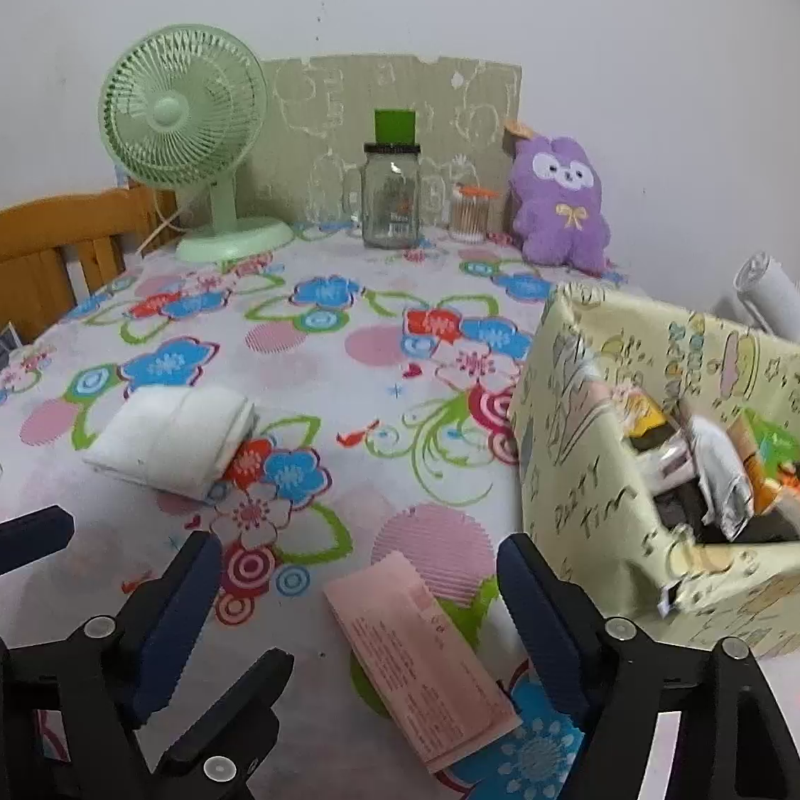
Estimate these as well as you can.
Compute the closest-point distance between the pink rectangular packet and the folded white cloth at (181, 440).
8.2 centimeters.
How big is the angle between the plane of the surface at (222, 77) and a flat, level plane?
89°.
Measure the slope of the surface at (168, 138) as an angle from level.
75°.
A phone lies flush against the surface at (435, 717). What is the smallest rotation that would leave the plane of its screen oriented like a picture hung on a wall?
86°.
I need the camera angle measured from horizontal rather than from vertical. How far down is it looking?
37°.
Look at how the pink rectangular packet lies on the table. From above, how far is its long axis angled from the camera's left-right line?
59°.
